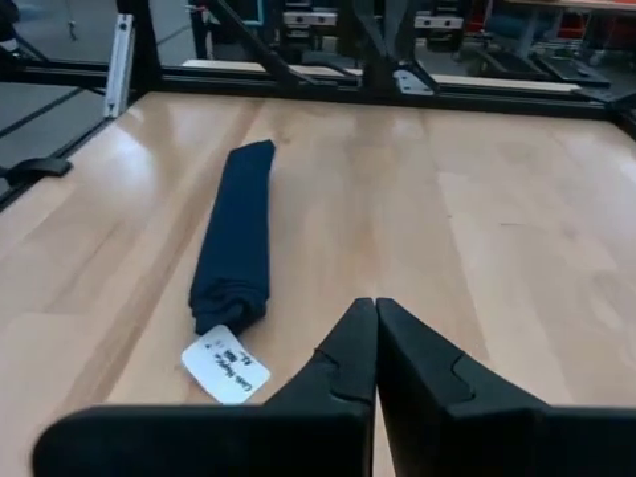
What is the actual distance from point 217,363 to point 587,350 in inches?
9.63

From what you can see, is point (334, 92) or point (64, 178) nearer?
point (64, 178)

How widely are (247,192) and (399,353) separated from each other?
327 millimetres

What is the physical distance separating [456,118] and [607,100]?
0.251 m

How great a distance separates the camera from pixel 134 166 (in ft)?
1.510

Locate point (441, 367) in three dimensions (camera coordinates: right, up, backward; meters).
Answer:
(0.020, -0.021, -0.068)

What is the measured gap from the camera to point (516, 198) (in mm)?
435

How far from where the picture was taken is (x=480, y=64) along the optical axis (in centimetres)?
291.8

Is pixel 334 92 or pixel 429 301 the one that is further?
pixel 334 92

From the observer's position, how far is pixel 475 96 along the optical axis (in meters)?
0.636

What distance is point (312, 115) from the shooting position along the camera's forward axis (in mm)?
592

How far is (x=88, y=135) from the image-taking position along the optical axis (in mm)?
521

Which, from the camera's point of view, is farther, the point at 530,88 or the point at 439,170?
the point at 530,88

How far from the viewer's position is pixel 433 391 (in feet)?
0.200

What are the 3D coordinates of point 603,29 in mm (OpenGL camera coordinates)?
(2183, 1597, -3159)

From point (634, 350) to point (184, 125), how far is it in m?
0.518

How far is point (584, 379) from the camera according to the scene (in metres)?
0.262
